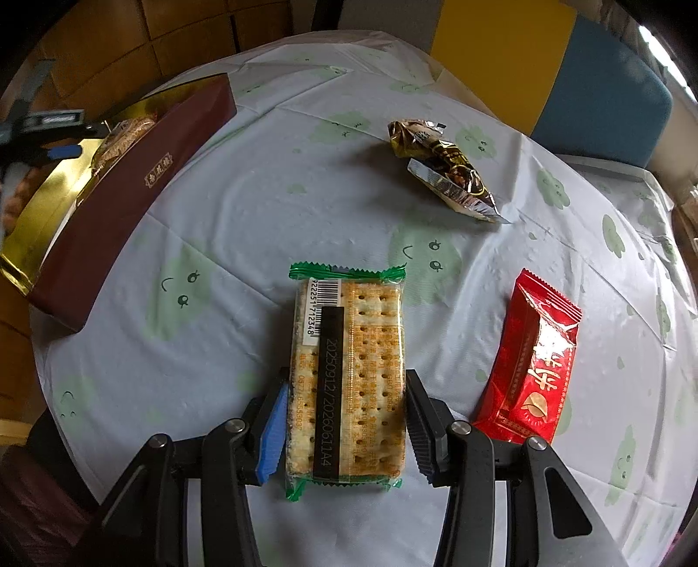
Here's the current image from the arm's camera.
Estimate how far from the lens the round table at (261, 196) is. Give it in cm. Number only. 16.1
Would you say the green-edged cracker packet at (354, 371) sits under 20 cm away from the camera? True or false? True
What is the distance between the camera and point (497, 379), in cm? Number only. 11.8
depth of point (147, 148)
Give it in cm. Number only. 12.7
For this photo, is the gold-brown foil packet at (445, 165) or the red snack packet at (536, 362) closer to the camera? red snack packet
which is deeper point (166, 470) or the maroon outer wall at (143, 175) maroon outer wall at (143, 175)
